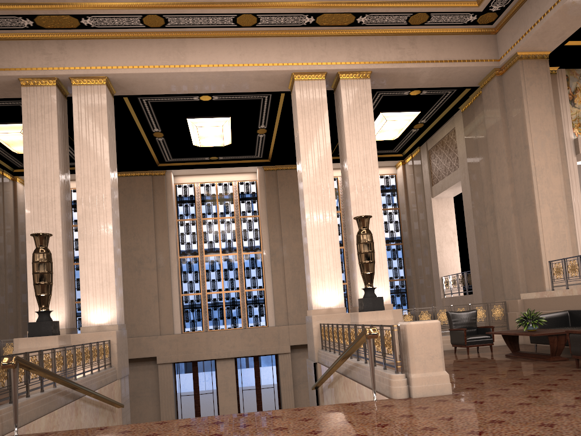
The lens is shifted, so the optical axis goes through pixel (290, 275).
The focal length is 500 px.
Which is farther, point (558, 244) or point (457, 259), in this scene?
point (457, 259)

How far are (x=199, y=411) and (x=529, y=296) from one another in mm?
11027

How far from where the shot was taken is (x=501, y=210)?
11.8 metres

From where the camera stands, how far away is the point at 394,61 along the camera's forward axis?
1123 centimetres

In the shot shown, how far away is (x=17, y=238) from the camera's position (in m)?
16.6

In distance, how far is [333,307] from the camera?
35.3 feet

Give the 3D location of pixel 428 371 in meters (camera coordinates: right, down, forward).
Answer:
(1.50, 1.04, 5.43)

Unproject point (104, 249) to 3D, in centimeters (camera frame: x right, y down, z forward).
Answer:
(-386, -54, 1035)

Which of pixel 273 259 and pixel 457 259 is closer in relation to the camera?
pixel 457 259

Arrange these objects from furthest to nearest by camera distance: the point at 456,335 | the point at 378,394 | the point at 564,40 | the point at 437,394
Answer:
1. the point at 564,40
2. the point at 456,335
3. the point at 378,394
4. the point at 437,394

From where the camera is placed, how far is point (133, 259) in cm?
1696

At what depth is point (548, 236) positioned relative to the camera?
10659mm

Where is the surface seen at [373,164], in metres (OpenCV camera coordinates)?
(1.84, -2.46, 11.14)

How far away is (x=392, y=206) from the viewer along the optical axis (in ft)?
61.7

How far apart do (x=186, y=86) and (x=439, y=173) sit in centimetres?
834

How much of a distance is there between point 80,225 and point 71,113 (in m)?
3.69

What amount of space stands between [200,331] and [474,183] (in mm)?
10171

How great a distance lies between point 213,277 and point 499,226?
979 centimetres

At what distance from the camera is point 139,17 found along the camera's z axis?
10.1 m

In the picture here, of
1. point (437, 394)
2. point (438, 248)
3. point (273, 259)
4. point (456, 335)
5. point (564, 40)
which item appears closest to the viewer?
point (437, 394)

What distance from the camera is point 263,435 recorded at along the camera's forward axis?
418 centimetres

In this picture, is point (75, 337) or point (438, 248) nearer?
point (75, 337)

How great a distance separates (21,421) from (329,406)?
11.1 feet
